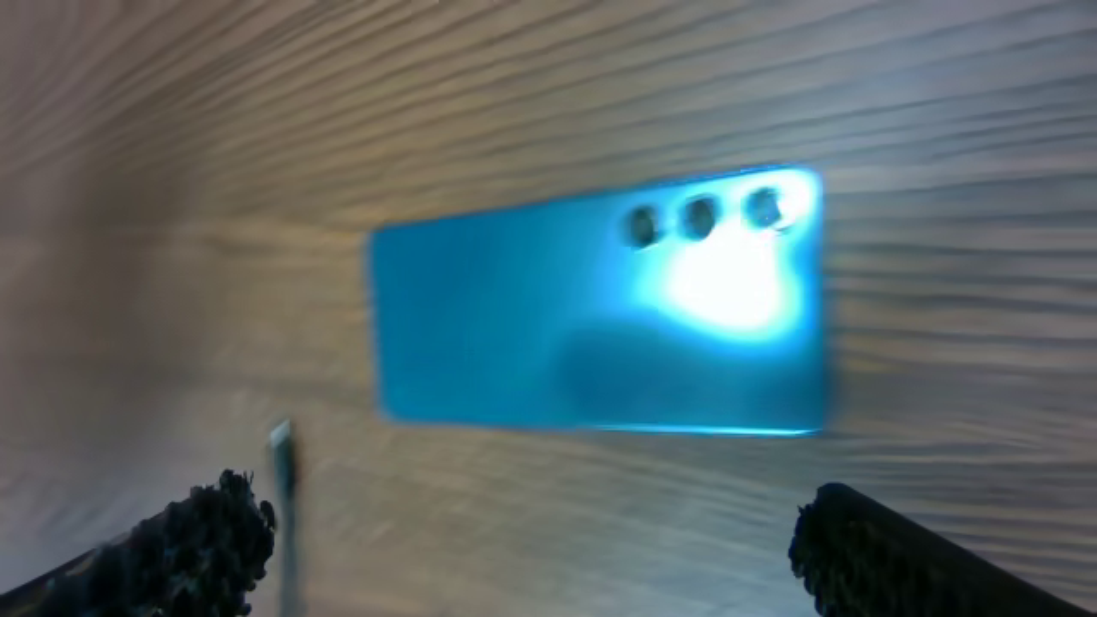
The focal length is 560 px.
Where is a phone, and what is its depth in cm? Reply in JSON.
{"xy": [599, 317], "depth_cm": 17.5}
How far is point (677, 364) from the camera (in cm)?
16.6
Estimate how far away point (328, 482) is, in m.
0.244
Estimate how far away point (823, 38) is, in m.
0.148
